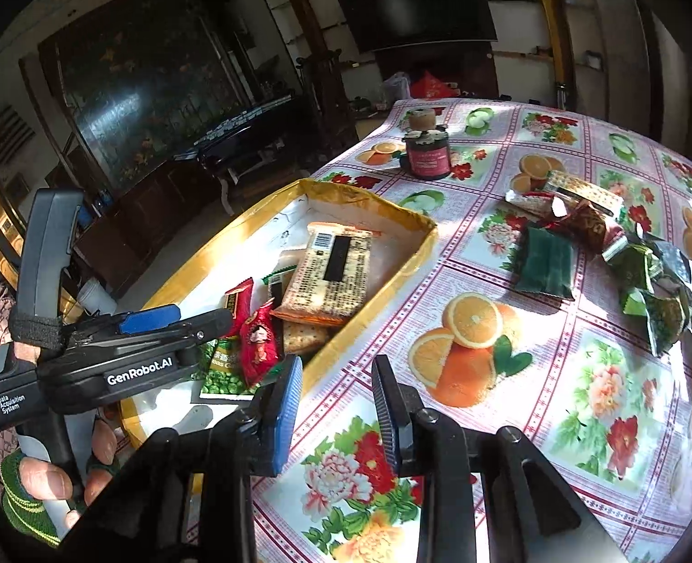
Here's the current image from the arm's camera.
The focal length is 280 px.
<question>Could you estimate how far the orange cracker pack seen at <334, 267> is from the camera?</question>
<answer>216 millimeters</answer>
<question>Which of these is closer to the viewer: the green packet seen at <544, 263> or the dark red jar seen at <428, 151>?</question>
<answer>The green packet</answer>
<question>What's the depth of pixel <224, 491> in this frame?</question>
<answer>43 millimeters</answer>
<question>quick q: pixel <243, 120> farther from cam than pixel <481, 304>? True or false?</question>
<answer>True</answer>
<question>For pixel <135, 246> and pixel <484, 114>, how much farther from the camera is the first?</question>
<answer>1774 millimeters</answer>
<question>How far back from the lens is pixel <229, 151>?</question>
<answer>1371 millimeters</answer>
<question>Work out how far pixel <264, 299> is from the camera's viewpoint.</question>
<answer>258 millimeters</answer>
